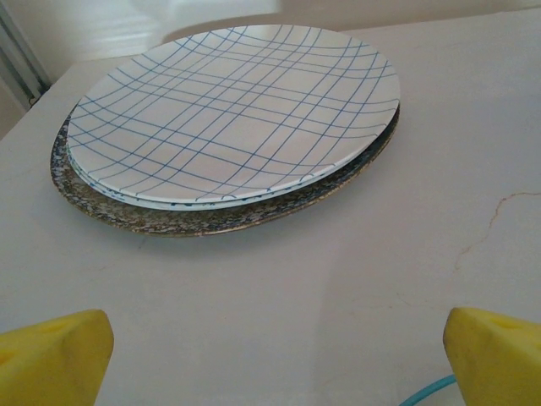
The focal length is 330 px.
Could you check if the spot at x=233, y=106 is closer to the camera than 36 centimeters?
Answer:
yes
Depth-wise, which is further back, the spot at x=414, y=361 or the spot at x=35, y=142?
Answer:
the spot at x=35, y=142
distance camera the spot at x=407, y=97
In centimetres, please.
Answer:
~28.1 centimeters
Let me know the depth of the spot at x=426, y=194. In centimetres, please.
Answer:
~20.6 centimeters
